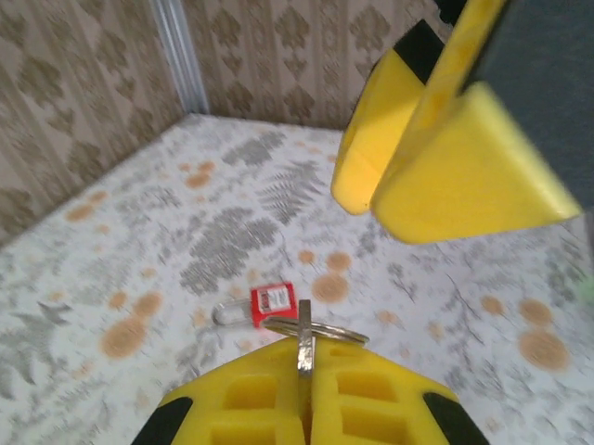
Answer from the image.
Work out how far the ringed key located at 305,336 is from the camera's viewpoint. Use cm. 7.2 centimetres
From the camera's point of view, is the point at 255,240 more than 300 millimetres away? Yep
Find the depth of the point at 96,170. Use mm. 649 millimetres
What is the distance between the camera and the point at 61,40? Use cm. 55.1 centimetres
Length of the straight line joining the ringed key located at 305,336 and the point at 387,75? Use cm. 10.7 centimetres
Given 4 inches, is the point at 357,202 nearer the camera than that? Nope
